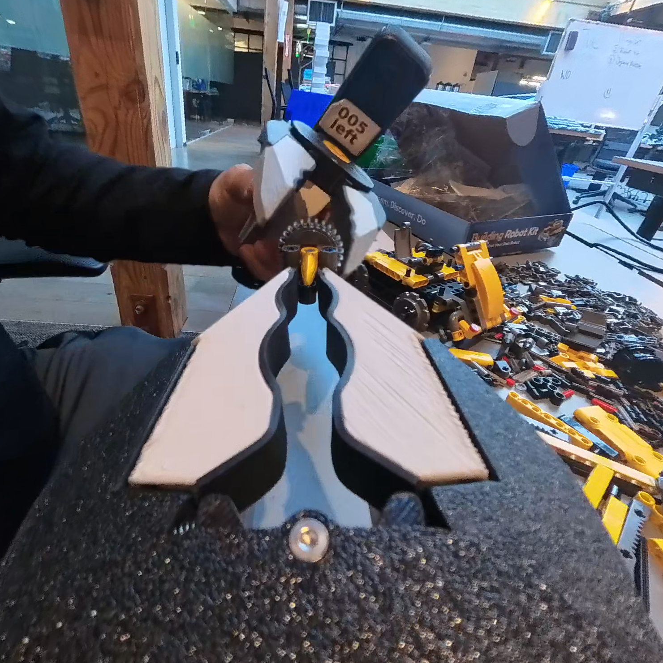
Question: Say which is nearer to the lens: pixel [109, 100] or pixel [267, 53].
Answer: Pixel [109, 100].

Question: what's the real distance pixel [163, 112] to pixel [178, 378]
Report lengths in millimeters. Say it as you would aloud.
Answer: One thousand two hundred thirty-two millimetres.

Question: Guess how far pixel [129, 328] is from the lens. Report lengths in millimeters. Say it as you would aloud.
Answer: Four hundred fifty millimetres.

Question: Pixel [631, 549] vs pixel [571, 441], which is nearer the lens?
Answer: Pixel [631, 549].

Question: What's the distance to pixel [163, 112] from the camera position in millimeters? Say it as you would aloud.
Answer: One thousand eight millimetres.

Question: Give me the depth of pixel [178, 378]. Report lengths in millimeters. Say it as you would aloud.
Answer: Eighty-three millimetres.

